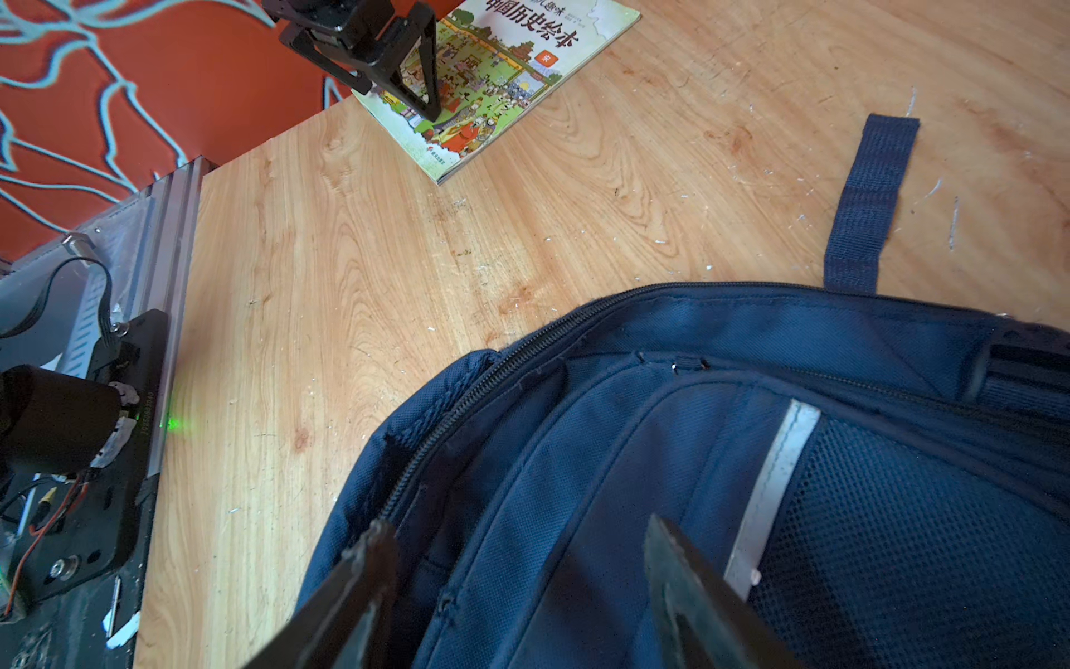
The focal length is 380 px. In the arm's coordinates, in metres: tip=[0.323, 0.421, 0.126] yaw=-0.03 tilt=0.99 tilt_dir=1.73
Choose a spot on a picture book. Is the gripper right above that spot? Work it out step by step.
Picture book: at (497, 76)
Spot straight below the gripper: (552, 538)
Error right in the picture ≈ -0.046 m
Error up in the picture ≈ 0.363 m
Picture right, in the arm's axes = (cos(yaw), sin(yaw)) = (cos(-0.03), sin(-0.03)) = (1.000, -0.030)
Picture up, in the arm's axes = (-sin(yaw), cos(yaw)) = (0.030, 1.000)
Move = error right * picture right + error up * picture up = -0.046 * (1.000, -0.030) + 0.363 * (0.030, 1.000) = (-0.035, 0.364) m
Target = tip + move = (0.323, 0.421) + (-0.035, 0.364) = (0.288, 0.785) m
Distance to move = sqrt((-0.035)^2 + 0.364^2) = 0.366 m
Lined up (within 0.02 m)? 0.366 >= 0.02, so no
